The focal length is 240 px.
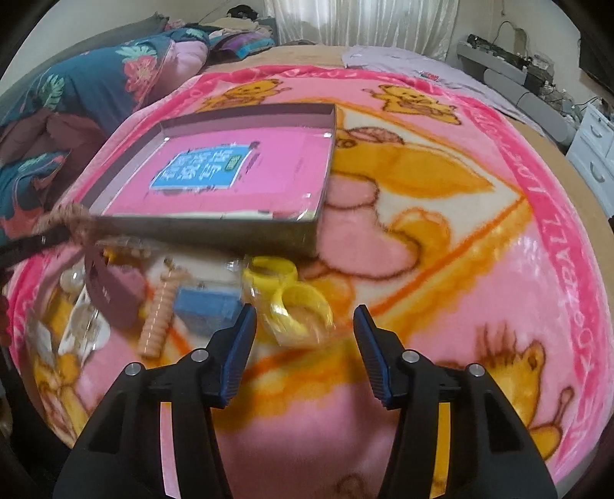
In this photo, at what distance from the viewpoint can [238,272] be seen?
6.73 inches

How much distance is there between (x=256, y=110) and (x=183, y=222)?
0.23 meters

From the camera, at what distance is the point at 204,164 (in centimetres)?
25.5

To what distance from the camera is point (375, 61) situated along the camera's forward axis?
0.61m

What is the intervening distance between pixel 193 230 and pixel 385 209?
0.16 m

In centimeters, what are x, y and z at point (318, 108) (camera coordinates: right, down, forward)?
(1.9, -19.7, 28.1)

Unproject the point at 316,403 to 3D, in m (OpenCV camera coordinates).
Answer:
(0.007, 0.085, 0.114)

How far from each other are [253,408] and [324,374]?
1.82 inches

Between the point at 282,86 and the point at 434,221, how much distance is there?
47.1cm

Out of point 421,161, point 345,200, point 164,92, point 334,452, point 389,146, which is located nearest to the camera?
point 334,452

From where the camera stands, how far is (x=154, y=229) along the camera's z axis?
0.17 metres

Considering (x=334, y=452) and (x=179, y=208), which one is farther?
(x=179, y=208)

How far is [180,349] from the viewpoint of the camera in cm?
13.2

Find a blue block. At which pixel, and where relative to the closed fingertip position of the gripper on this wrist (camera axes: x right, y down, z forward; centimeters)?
(207, 307), offset (-5.6, -0.5, -0.7)

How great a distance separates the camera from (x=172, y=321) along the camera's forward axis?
0.14 meters

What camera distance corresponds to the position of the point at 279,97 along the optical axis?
1.283ft

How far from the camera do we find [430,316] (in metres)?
0.14

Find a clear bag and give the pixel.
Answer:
(292, 303)

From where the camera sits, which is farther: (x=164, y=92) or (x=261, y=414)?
(x=164, y=92)

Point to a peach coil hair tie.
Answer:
[155,319]
